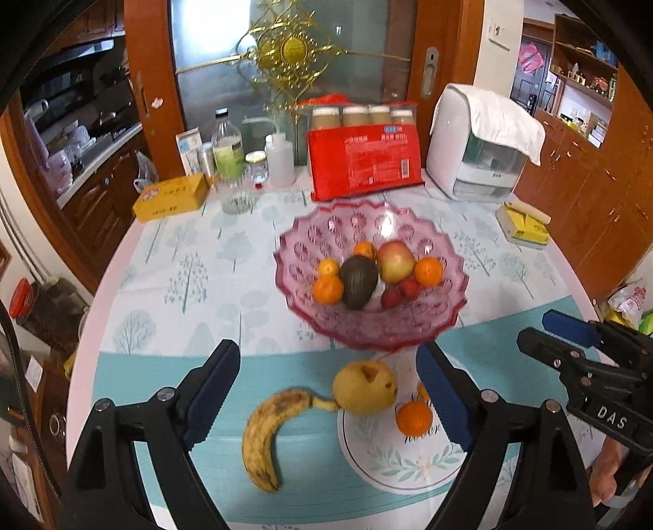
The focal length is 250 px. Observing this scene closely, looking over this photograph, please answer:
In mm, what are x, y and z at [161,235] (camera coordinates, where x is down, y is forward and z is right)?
(-92, 466, -362)

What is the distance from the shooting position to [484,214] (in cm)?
54.1

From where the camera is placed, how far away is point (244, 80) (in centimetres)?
46.4

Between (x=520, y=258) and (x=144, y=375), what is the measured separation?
758 millimetres

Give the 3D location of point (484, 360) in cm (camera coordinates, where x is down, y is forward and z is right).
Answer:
(12.8, 31.0, 24.2)

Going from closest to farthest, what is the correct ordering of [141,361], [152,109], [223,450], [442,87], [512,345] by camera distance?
[223,450]
[141,361]
[512,345]
[152,109]
[442,87]

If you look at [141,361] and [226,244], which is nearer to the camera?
[141,361]

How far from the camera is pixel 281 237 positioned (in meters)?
0.36

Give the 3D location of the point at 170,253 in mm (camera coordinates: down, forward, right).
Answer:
(-46, 431, -307)

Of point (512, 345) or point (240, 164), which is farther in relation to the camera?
point (240, 164)

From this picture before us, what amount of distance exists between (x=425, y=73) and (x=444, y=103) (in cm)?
12.0

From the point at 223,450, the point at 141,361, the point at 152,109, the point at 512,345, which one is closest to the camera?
the point at 223,450

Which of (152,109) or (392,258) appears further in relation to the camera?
(152,109)

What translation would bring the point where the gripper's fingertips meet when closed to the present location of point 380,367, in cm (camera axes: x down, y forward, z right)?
(6.8, 13.5, 6.3)

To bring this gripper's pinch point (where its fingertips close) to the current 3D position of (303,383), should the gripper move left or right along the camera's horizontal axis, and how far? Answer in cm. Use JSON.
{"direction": "left", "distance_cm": 2.7}

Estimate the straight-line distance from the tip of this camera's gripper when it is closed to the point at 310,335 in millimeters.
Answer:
214

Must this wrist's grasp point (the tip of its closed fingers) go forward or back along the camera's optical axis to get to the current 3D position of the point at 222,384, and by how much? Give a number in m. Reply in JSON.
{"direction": "back", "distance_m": 0.041}

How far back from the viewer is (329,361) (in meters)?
0.32

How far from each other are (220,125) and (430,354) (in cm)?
58.7

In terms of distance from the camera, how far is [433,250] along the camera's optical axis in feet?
1.25

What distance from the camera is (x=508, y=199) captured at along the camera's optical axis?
593 millimetres

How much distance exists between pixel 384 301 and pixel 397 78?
1.925ft

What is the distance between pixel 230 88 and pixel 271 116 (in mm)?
143

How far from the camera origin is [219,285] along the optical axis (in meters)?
0.39

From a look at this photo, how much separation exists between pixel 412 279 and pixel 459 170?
33.6 cm

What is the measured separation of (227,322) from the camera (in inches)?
13.59

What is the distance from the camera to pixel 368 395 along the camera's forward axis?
23.6 cm
